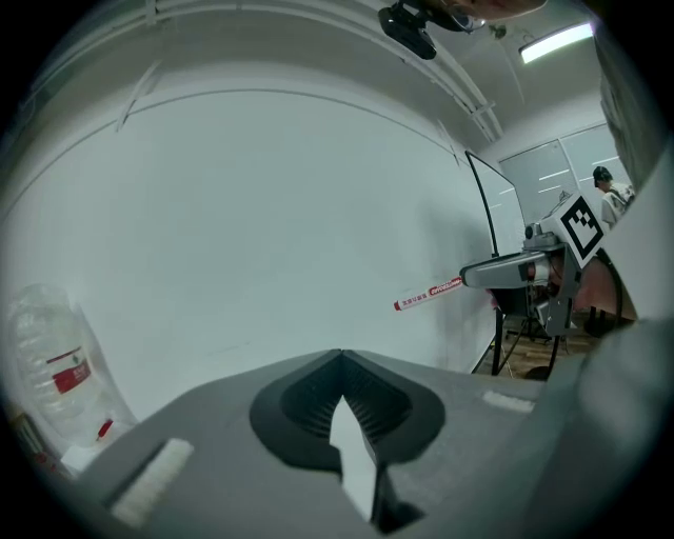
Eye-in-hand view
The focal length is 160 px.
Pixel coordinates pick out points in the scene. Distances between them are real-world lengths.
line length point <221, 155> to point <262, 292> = 49.5 cm.
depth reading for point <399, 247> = 69.8 cm.
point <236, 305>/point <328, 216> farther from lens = Point <328, 216>.
